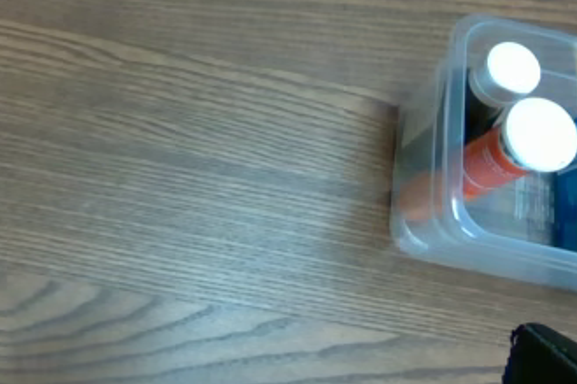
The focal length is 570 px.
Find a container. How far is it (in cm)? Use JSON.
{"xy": [486, 235], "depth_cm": 27.7}
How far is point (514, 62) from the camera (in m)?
0.293
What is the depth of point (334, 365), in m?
0.341
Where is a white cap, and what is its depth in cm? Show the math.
Position in the image: (537, 130)
Edges: (541, 99), (541, 170)
Size in pixels = 170 - 99 = 71 px
Actual size: about 3.3 cm
Depth = focal length * actual size / size in pixels = 570 * 3.3 / 71 = 26.5 cm
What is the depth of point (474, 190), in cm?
29.9
